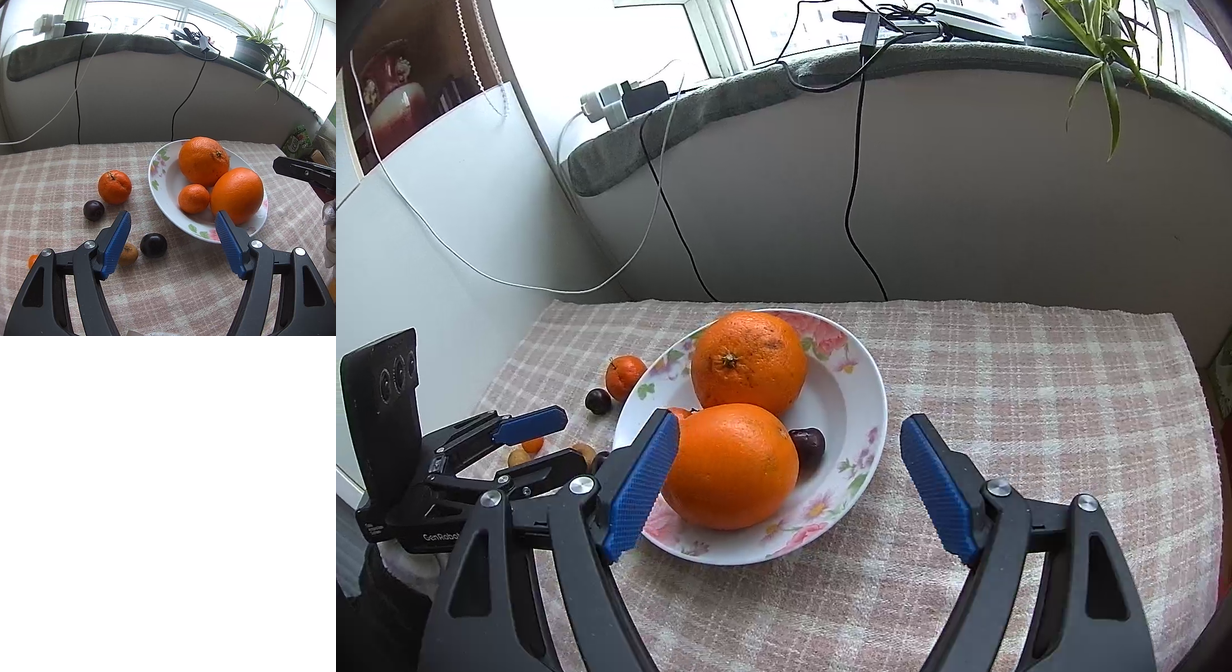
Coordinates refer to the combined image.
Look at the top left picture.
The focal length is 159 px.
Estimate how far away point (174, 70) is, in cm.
32.3
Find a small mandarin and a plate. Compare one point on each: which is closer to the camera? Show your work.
Small mandarin: pixel (193, 198), depth ≈ 17.5 cm
Plate: pixel (162, 181), depth ≈ 20.3 cm
Comparison: 17.5 < 20.3
Closer: small mandarin
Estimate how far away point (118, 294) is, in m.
0.11
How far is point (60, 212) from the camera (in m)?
0.16
